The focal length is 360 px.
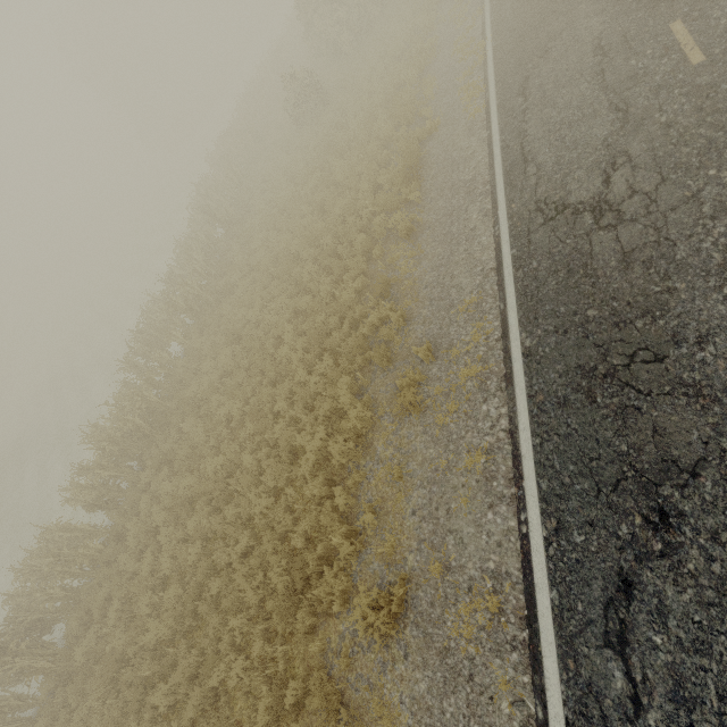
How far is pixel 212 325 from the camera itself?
14.7 metres

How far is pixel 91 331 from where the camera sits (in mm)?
31141

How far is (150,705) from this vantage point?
25.2 feet

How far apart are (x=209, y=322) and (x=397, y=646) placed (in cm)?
1303

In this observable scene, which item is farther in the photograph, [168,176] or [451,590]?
[168,176]

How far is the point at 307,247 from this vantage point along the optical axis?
494 inches

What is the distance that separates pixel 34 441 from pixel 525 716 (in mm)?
32658

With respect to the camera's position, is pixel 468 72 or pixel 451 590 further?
pixel 468 72

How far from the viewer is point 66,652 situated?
1015 cm

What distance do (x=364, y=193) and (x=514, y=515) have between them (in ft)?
34.6

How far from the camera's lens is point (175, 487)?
11.0 metres

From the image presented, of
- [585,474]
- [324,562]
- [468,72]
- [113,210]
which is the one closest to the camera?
[585,474]

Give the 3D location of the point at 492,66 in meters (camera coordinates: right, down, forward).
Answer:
(3.86, -8.89, 10.88)

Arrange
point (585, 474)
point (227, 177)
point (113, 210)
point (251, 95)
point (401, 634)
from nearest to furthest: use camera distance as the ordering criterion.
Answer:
point (585, 474) → point (401, 634) → point (227, 177) → point (251, 95) → point (113, 210)

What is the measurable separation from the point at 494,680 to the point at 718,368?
4.84 meters

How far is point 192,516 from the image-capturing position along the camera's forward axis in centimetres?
962

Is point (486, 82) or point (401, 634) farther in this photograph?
point (486, 82)

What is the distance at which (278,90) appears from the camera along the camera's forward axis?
26.2m

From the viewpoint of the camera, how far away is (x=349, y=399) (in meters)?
7.88

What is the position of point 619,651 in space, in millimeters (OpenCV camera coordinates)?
(2808, 3156, 3984)
